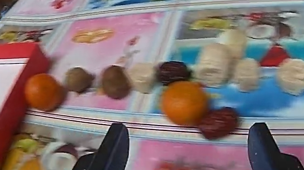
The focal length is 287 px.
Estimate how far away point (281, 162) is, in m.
0.087
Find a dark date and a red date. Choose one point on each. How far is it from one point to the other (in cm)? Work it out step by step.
Dark date: pixel (174, 73), depth ≈ 21.5 cm
Red date: pixel (219, 122), depth ≈ 17.6 cm
Difference in the image plane ≈ 4.2 cm
Depth difference = 21.5 - 17.6 = 3.9 cm
Total distance = √(difference in the image plane² + depth difference²) = √(4.2² + 3.9²) = 5.7 cm
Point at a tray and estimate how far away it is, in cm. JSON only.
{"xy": [4, 119], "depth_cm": 20.4}
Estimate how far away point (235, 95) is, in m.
0.203
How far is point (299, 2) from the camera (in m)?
0.262
